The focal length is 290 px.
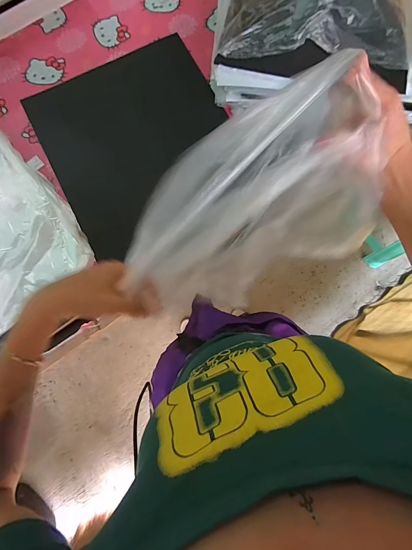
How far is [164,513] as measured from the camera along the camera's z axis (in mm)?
182

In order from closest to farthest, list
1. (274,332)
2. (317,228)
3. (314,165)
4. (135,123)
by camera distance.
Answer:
(314,165) < (317,228) < (274,332) < (135,123)

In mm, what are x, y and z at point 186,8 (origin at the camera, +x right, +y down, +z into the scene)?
(-46, -626, 668)

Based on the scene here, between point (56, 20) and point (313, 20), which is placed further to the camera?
point (56, 20)

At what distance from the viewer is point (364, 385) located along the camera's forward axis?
0.745 ft

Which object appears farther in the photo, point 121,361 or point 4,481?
point 121,361

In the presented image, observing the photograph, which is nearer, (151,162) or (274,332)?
(274,332)

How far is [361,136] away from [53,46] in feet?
2.455

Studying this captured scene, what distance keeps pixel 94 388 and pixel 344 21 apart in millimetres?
1554

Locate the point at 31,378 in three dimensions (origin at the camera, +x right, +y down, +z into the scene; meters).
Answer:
(-0.190, 0.112, 0.316)

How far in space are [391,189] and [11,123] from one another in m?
0.732

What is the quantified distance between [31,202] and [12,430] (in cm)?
41.6

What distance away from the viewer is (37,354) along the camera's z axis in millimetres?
315

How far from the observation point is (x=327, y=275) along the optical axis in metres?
1.496

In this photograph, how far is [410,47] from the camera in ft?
1.760

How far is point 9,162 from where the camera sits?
55.6cm

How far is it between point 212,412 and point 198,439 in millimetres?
24

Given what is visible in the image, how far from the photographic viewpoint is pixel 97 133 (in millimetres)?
592

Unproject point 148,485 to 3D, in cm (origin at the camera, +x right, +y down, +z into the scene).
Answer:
(-4.0, 14.7, 20.4)

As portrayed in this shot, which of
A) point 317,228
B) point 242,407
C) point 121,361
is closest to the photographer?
point 242,407

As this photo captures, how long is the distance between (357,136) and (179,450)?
0.304 metres

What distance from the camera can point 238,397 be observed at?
0.800ft

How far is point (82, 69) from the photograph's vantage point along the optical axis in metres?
0.642
